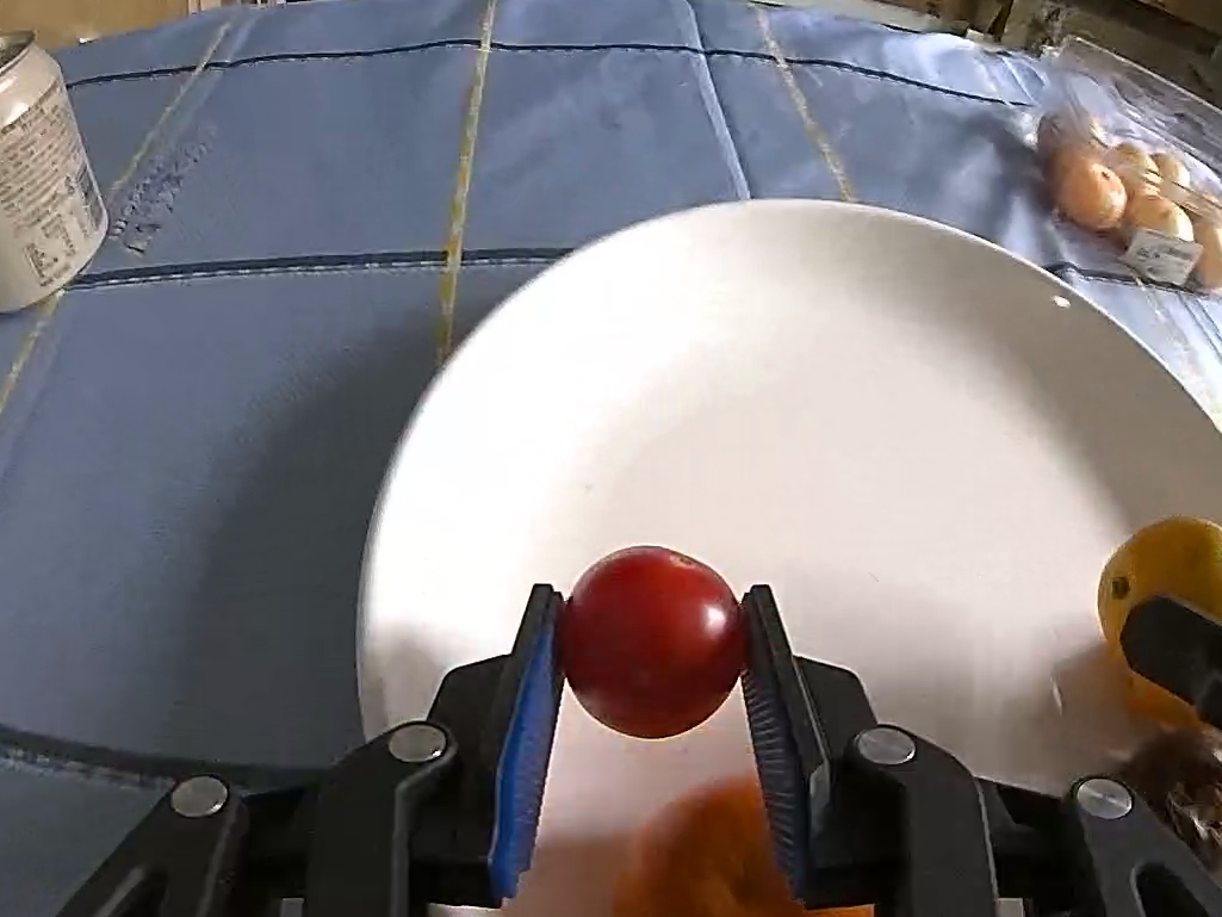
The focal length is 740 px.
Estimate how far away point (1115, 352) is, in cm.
21.1
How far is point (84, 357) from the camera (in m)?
0.185
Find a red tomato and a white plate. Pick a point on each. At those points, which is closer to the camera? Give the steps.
Red tomato: at (652, 629), depth ≈ 10.8 cm
White plate: at (878, 419), depth ≈ 20.8 cm
Compare the depths: 10.8 < 20.8
Closer: red tomato
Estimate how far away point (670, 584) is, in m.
0.112
